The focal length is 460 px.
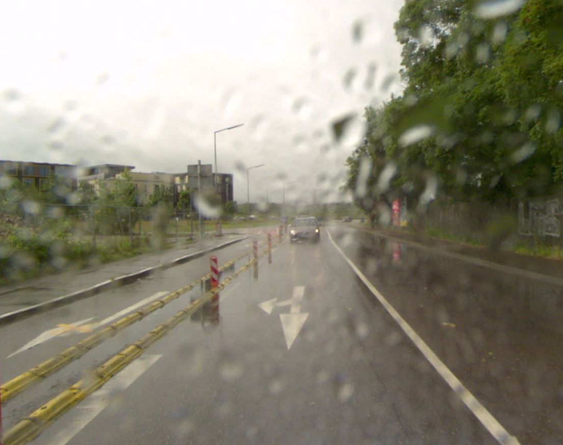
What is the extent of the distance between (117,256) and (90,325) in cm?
1050

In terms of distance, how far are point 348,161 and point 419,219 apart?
42.4ft

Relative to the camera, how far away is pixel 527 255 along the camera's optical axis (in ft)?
49.2

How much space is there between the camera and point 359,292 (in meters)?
10.0

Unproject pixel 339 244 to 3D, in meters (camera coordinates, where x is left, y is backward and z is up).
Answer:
(-3.33, -25.03, -1.21)

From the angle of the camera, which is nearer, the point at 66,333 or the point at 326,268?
the point at 66,333

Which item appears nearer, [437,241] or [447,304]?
[447,304]

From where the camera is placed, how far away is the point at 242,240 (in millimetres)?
32436

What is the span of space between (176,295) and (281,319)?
158 inches

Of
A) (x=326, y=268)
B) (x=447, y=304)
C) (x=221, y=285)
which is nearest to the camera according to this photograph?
(x=447, y=304)

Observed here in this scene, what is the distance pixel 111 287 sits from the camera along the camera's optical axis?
38.8 ft

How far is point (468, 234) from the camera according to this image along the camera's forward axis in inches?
898

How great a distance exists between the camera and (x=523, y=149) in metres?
16.7

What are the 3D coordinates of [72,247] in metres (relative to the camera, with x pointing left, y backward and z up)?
(6.75, -15.69, -0.81)

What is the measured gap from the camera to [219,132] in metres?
37.0

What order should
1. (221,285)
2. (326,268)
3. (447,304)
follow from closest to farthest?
(447,304) < (221,285) < (326,268)

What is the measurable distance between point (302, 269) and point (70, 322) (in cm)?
764

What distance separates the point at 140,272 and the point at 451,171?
1102cm

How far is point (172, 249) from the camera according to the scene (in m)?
24.1

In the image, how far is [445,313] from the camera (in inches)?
300

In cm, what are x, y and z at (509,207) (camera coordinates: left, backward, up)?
(-916, -1770, 60)

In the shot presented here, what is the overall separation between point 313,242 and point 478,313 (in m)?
19.3

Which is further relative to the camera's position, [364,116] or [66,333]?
[364,116]
